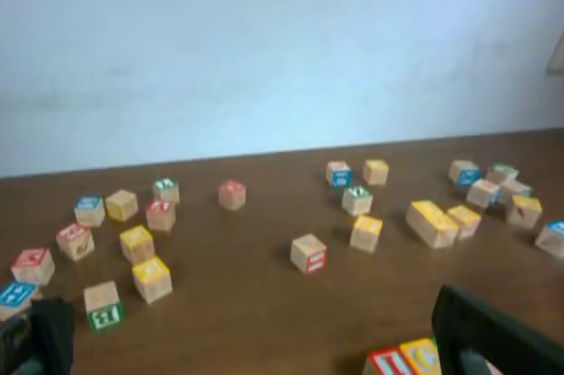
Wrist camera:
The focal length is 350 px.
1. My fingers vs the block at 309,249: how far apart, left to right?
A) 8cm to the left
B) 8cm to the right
B) 8cm to the right
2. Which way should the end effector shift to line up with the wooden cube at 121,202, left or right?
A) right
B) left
B) left
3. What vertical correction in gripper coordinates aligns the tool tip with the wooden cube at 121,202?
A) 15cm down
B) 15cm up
A) 15cm down
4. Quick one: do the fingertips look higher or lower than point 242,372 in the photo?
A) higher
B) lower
A) higher
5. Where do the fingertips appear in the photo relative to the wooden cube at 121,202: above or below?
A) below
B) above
A) below
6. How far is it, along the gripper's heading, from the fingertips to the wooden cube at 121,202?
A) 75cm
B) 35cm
B) 35cm
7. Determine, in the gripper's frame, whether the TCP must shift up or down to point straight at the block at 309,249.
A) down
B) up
A) down
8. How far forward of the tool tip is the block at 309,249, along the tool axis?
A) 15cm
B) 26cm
B) 26cm
